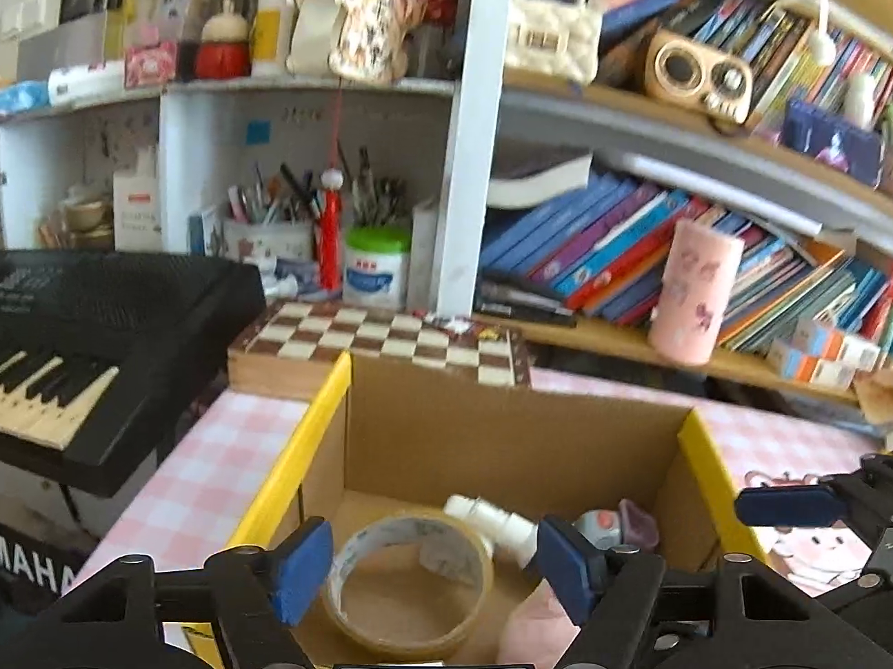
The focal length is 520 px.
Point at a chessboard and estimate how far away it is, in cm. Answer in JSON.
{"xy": [290, 331], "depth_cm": 49.7}
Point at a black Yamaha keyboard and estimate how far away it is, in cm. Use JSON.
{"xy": [56, 365], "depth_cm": 43.8}
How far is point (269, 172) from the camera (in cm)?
77.4
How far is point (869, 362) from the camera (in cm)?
55.8
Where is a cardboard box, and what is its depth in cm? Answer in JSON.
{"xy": [390, 437], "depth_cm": 34.7}
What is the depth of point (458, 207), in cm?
51.2
